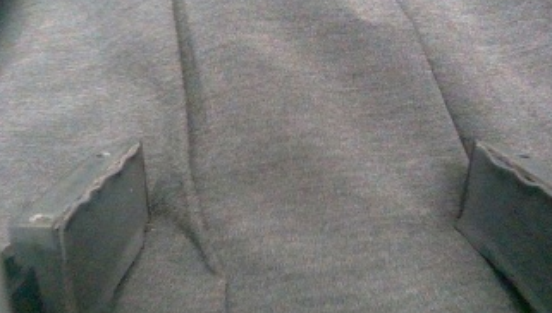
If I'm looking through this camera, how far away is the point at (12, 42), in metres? 0.142 metres or so.
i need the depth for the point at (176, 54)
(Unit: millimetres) Approximately 124 millimetres.
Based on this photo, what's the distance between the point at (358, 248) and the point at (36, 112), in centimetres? Approximately 10.2 centimetres.
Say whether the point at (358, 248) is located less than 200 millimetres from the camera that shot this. yes
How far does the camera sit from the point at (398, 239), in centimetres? Around 9.3 centimetres.
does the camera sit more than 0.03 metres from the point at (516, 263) yes
